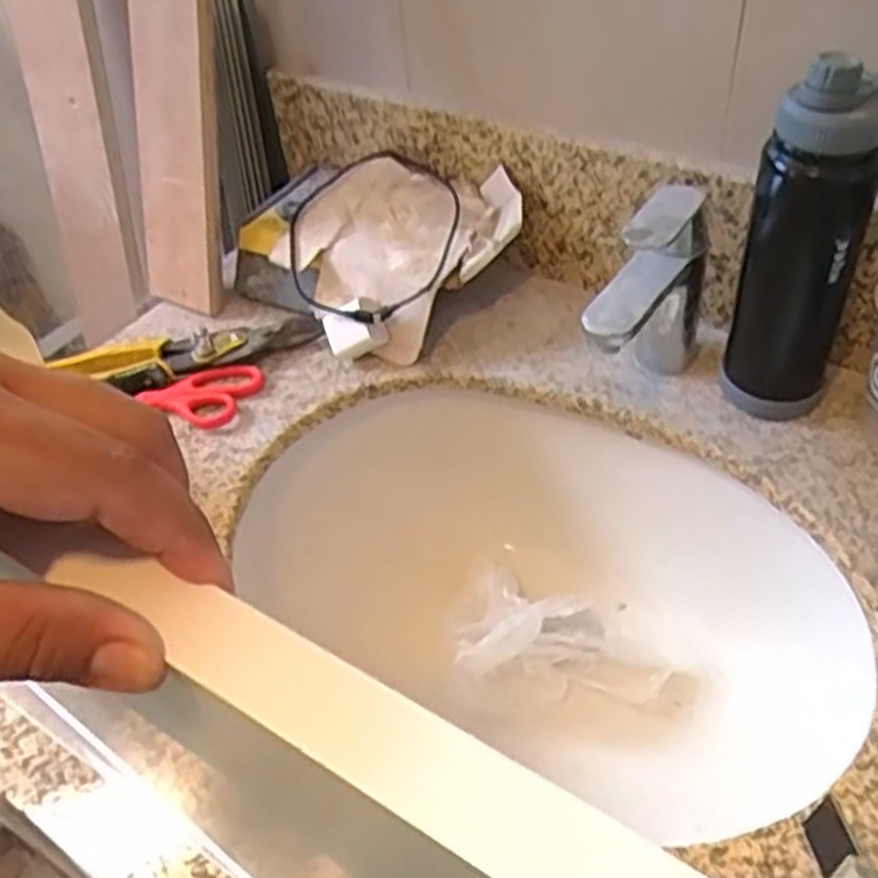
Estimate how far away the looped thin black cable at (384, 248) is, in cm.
77.1
